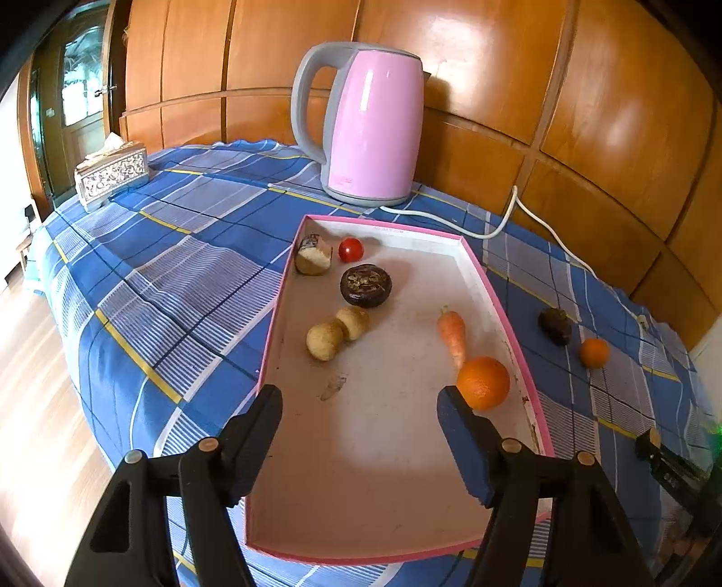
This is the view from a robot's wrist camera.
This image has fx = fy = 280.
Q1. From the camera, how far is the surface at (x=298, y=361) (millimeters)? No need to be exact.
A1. 191 mm

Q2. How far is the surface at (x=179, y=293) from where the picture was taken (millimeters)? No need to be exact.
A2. 215 mm

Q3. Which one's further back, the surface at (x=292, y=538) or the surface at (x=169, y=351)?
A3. the surface at (x=169, y=351)

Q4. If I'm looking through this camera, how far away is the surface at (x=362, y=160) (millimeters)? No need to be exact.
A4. 330 mm

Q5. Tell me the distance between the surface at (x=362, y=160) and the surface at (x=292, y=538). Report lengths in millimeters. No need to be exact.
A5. 395 mm

